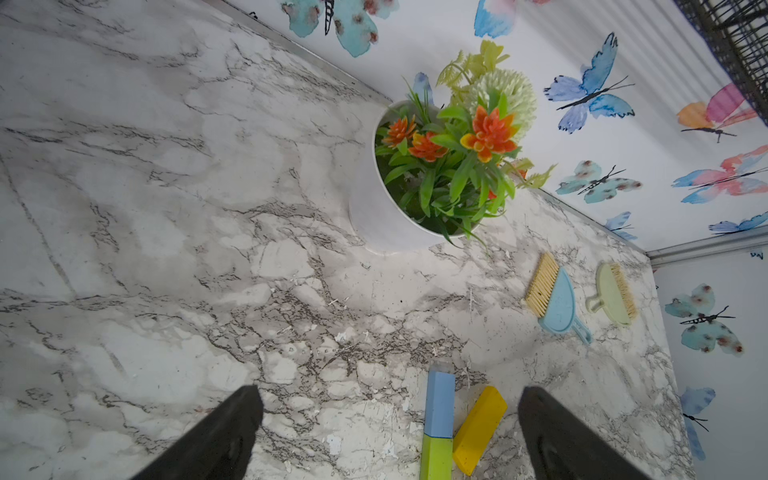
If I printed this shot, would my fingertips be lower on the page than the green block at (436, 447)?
no
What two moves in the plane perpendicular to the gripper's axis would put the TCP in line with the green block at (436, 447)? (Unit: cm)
5.2cm right / 22.2cm down
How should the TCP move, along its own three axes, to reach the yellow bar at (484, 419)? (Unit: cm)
11.5cm right / 23.1cm down / 13.7cm forward
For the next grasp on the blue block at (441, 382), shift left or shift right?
right
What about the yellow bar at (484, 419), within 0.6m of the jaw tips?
yes
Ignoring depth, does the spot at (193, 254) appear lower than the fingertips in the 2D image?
no
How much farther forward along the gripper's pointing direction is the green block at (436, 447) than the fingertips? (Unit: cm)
approximately 10.2cm
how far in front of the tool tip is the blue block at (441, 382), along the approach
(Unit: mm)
approximately 146mm
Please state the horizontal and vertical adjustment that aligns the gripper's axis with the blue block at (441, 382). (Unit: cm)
6.2cm right / 18.3cm down
